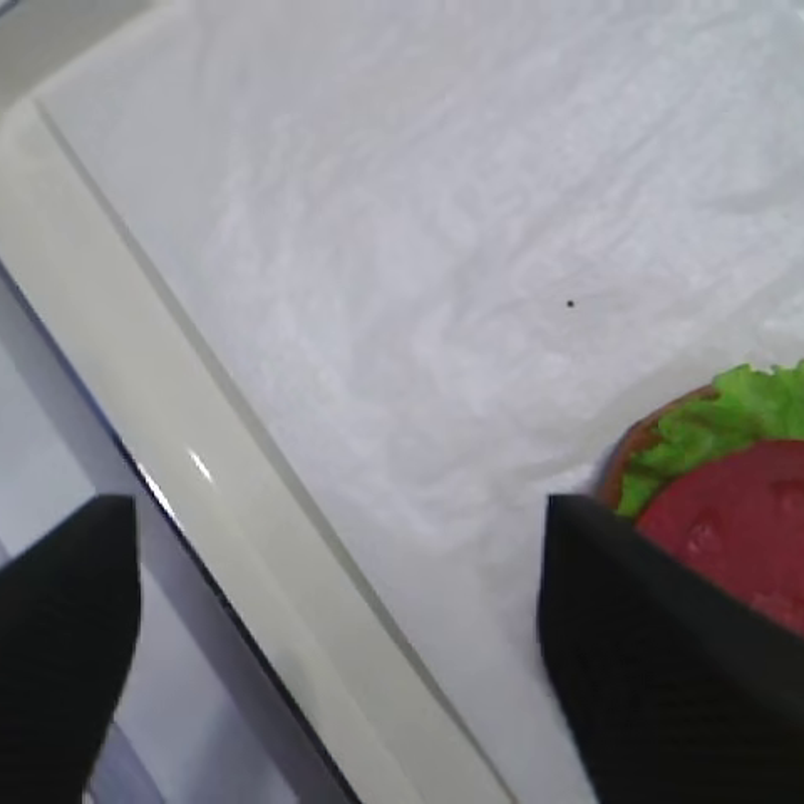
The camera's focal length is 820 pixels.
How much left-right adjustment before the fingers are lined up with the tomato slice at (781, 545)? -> Right 11.0 centimetres
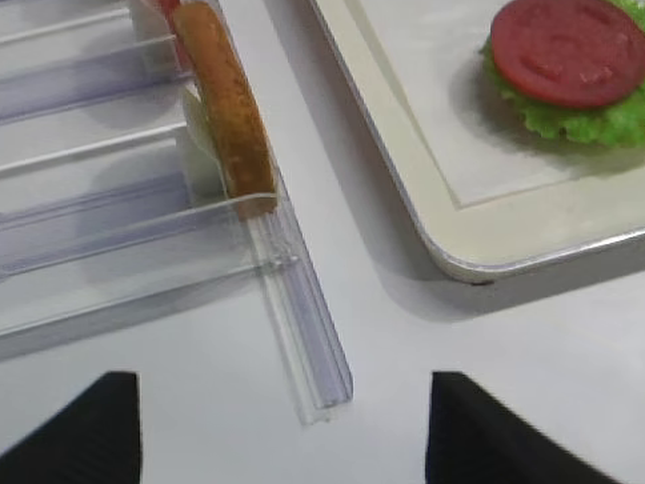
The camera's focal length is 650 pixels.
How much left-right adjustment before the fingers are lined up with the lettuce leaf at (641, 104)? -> Right 18.6 centimetres
